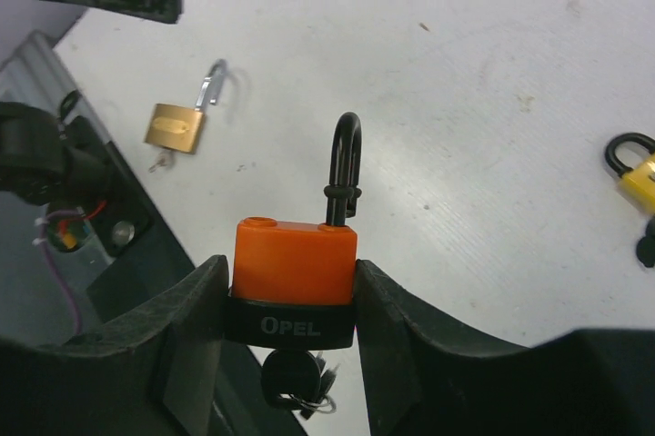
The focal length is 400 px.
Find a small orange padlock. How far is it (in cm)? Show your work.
Position in the image: (288, 306)
Opposite edges: (238, 227), (355, 232)
Size in the image = sqrt((355 - 238)**2 + (232 - 227)**2) = 117 px
Real size ~ 3.9 cm
Distance = focal length * real size / size in the image = 400 * 3.9 / 117 = 13.3 cm
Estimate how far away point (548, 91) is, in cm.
34.9
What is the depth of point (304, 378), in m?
0.14
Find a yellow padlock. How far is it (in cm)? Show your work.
Position in the image: (653, 182)
Opposite edges: (645, 135), (645, 208)
Size in the image = 208 - 135 = 73 px
Real size ~ 5.8 cm
Distance = focal length * real size / size in the image = 400 * 5.8 / 73 = 31.8 cm
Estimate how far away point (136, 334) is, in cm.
7.5
